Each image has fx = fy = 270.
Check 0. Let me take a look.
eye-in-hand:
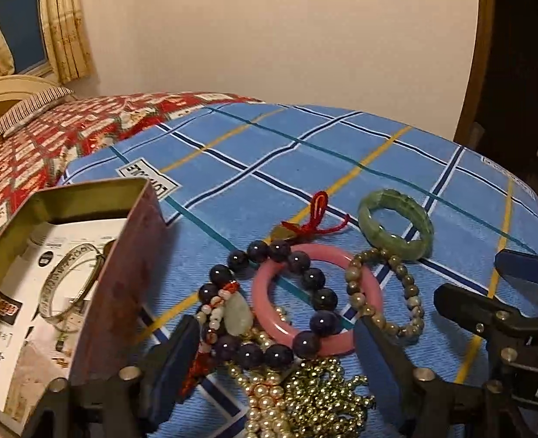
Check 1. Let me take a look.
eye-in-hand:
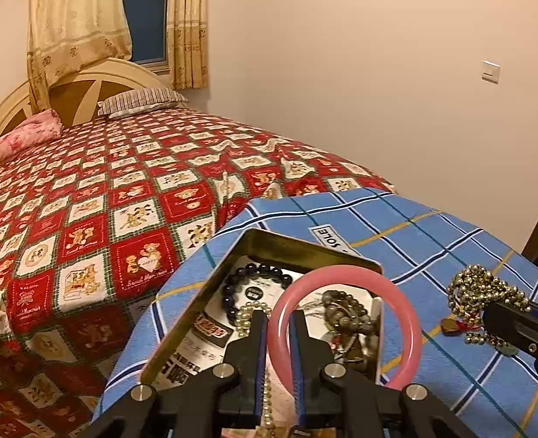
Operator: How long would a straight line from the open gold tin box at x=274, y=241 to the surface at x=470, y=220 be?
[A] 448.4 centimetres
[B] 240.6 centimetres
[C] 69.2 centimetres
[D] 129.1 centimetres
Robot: [D]
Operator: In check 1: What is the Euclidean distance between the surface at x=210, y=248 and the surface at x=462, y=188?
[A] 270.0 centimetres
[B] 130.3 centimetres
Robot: [B]
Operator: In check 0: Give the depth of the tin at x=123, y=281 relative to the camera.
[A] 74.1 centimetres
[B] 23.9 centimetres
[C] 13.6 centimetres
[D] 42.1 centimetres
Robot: [C]
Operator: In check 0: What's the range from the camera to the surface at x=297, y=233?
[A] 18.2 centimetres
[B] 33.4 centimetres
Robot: [A]
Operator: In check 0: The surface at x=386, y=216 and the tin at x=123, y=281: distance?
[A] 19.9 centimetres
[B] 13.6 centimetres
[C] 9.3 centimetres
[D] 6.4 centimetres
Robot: [A]
